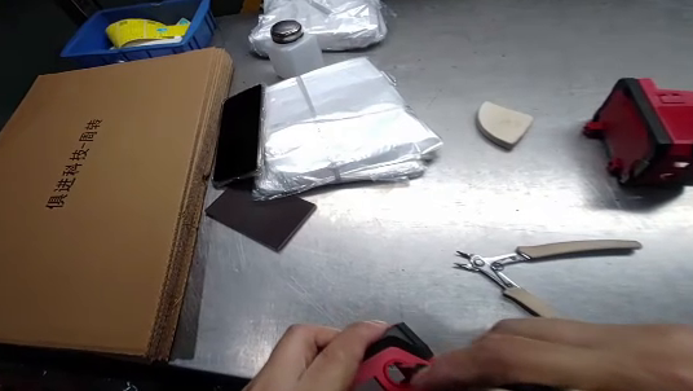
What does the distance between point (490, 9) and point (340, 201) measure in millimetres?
425

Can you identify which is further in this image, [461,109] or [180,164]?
[461,109]

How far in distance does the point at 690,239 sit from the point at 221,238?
0.385m

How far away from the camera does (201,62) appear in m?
0.507

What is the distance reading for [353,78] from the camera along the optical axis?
49.1cm

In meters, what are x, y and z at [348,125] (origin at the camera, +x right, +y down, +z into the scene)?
(0.004, -0.101, 0.457)

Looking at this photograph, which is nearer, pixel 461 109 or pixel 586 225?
pixel 586 225

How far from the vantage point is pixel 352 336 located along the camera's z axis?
9.89 inches

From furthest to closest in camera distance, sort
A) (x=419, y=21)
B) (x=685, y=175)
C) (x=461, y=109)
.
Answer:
(x=419, y=21), (x=461, y=109), (x=685, y=175)

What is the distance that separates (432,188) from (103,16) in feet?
2.264

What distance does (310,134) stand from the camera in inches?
17.83

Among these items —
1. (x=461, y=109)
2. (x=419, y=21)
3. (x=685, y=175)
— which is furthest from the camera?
(x=419, y=21)

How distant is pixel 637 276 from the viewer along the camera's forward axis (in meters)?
0.404

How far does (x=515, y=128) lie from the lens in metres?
0.460

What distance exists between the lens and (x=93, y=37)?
59.7cm

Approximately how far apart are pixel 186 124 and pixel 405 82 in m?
0.283

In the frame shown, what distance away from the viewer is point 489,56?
539 mm

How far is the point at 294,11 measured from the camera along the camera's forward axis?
547mm

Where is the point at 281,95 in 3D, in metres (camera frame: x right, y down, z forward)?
(-0.075, -0.162, 0.488)

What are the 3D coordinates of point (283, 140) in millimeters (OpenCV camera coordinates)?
(-67, -79, 450)

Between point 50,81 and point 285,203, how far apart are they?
18.48 inches

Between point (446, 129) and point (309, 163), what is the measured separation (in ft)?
0.535

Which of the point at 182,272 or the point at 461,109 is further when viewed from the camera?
the point at 461,109
